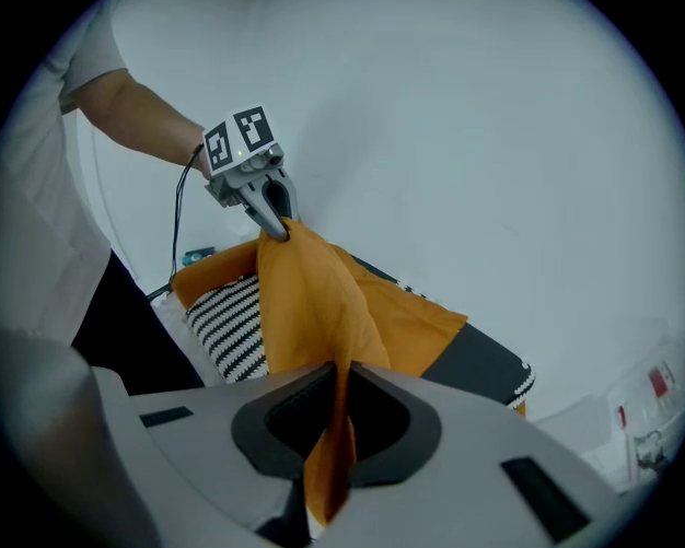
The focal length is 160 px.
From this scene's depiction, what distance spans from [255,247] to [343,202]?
23.23 inches

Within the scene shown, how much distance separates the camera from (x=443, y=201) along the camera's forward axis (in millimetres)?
482

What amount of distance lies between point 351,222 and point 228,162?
60.7cm

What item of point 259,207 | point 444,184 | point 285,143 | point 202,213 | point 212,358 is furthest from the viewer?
point 202,213

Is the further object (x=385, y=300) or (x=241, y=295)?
(x=241, y=295)

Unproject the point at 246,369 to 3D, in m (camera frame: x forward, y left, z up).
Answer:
(0.539, 0.377, -0.372)

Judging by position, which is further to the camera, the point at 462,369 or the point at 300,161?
the point at 300,161

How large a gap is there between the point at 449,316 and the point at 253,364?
2.478 ft

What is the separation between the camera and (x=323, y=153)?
0.651 m

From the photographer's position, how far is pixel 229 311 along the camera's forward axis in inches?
28.25

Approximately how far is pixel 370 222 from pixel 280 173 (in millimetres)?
500

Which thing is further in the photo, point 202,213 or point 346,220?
point 202,213

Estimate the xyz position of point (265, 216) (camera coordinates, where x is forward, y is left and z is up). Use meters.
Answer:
(0.220, 0.111, 0.085)

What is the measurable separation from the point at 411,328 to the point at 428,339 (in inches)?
2.88

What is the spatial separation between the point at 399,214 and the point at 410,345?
1.561 ft

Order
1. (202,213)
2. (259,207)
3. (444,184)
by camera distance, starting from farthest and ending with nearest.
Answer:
(202,213)
(444,184)
(259,207)

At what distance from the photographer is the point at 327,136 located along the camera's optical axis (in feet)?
1.970

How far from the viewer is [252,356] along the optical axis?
1.917 ft

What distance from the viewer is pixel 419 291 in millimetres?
671

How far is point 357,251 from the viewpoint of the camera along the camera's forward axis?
2.555ft

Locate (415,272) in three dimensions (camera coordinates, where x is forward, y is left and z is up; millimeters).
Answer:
(655, -303, 5)

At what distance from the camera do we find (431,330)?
50.2cm

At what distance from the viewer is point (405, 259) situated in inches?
25.84
